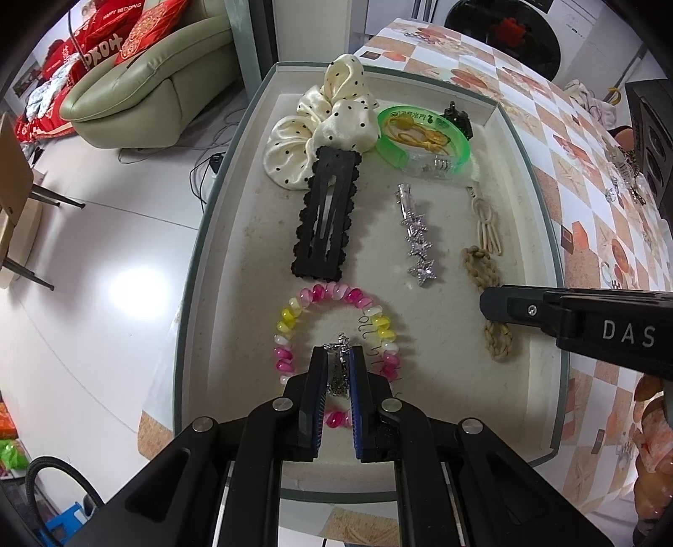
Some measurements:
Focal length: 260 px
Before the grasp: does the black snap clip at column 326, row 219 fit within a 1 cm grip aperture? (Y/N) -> N.
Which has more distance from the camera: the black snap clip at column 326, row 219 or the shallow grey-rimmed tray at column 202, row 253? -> black snap clip
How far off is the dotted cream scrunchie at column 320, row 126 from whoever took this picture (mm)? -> 132
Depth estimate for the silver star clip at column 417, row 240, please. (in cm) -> 14.2
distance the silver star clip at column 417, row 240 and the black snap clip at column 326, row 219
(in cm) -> 5.3
